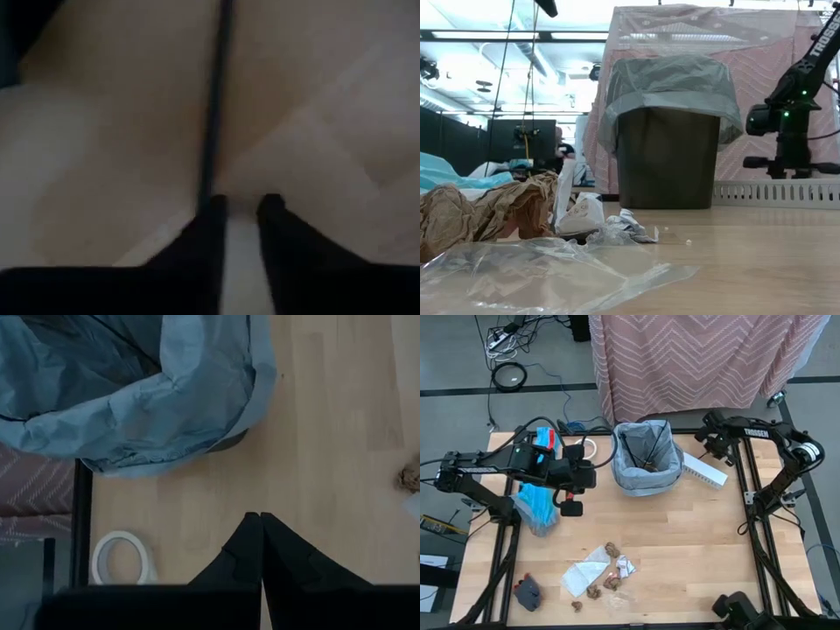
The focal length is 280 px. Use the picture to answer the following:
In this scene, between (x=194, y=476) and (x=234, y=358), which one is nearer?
(x=234, y=358)

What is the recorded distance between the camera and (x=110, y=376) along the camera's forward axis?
0.363 metres

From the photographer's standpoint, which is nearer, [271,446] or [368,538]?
[368,538]

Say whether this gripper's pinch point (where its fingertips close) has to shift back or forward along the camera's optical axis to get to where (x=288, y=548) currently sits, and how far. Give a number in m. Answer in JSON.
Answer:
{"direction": "back", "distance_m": 0.035}

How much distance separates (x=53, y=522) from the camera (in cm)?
109.2

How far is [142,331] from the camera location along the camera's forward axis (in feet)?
1.118

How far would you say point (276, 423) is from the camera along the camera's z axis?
39.2cm

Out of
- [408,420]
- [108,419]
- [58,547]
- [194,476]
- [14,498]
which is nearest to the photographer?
[108,419]

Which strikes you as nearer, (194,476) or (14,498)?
(194,476)

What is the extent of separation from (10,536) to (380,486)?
1077mm

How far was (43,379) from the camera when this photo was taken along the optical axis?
0.946 ft

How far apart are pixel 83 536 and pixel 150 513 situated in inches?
4.81

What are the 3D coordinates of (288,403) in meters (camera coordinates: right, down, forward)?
(0.111, -0.096, 0.388)

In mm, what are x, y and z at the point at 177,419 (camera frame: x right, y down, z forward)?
(-24, -39, 212)

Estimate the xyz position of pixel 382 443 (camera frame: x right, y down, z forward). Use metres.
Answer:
(0.217, -0.036, 0.335)

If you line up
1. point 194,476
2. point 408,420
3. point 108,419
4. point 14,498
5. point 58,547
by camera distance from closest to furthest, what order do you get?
1. point 108,419
2. point 408,420
3. point 194,476
4. point 14,498
5. point 58,547

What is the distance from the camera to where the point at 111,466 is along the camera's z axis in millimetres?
331

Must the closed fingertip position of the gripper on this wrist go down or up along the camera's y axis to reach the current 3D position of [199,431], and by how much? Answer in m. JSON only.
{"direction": "up", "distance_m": 0.055}

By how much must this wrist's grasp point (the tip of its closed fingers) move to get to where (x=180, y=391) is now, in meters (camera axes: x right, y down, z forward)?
(-0.040, -0.073, 0.080)

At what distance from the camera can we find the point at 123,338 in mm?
334

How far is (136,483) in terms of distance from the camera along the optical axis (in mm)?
470

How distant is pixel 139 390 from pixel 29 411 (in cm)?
13.1

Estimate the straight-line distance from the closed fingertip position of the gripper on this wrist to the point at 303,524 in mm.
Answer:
277

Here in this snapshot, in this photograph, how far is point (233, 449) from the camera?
413 mm

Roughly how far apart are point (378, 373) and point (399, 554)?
22.9 centimetres

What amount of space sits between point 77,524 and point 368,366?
0.496 m

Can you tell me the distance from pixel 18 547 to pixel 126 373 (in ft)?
5.260
